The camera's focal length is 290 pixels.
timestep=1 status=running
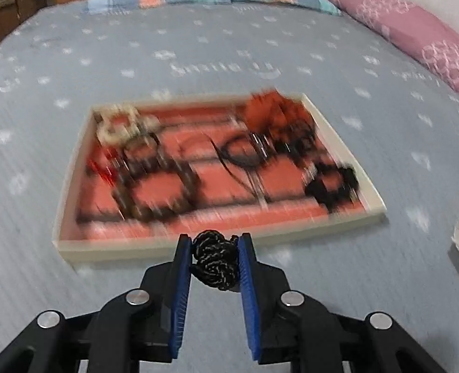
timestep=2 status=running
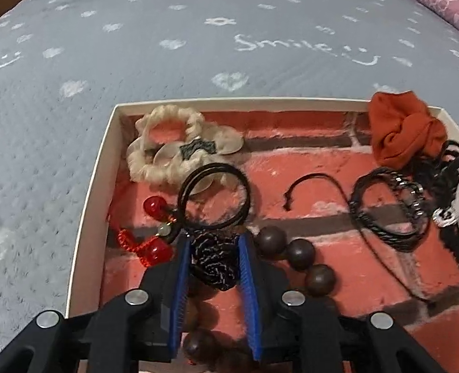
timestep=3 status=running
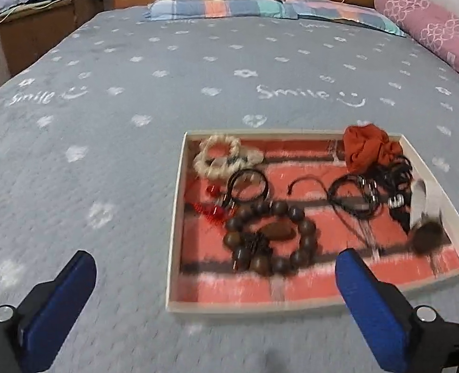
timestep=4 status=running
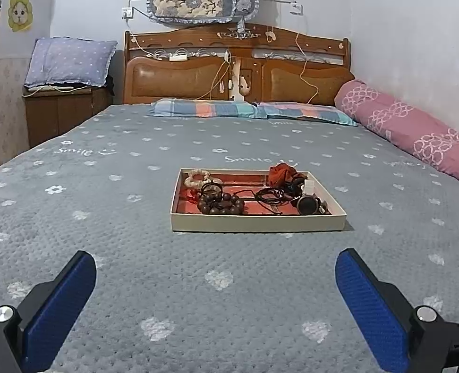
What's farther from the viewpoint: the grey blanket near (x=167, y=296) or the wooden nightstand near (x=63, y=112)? The wooden nightstand is farther.
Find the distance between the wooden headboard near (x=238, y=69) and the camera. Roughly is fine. It's 79 in away.
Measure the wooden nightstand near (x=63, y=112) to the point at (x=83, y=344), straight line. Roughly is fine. That's roughly 76 in.
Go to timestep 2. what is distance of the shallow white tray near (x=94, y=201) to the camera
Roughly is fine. It's about 6 in away.
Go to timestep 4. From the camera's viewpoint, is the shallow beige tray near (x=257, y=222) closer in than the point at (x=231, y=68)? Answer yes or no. yes
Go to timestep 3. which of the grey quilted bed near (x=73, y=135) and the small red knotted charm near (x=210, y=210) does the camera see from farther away The grey quilted bed is the farther one.
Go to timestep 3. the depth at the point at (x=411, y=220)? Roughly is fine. Estimated at 11 in.
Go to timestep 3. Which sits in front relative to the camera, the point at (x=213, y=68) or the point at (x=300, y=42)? The point at (x=213, y=68) sits closer.
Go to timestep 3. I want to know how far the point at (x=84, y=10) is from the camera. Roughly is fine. 50 in or so.
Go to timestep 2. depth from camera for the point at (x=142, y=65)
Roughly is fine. The point at (x=142, y=65) sits about 13 in away.
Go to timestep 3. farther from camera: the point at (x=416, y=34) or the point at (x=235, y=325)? It's the point at (x=416, y=34).
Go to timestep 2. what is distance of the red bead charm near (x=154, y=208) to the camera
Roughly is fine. Its depth is about 7 in.
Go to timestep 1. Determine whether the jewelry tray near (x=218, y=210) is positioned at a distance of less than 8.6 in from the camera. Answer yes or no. no
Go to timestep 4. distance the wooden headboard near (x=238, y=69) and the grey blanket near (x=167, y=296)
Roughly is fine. roughly 76 in
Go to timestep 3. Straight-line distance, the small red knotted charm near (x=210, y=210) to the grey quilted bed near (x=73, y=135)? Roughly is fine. Just about 11 in.
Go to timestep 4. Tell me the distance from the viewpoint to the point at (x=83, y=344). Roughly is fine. Around 10 in.
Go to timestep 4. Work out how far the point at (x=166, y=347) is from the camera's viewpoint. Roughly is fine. 11 in.
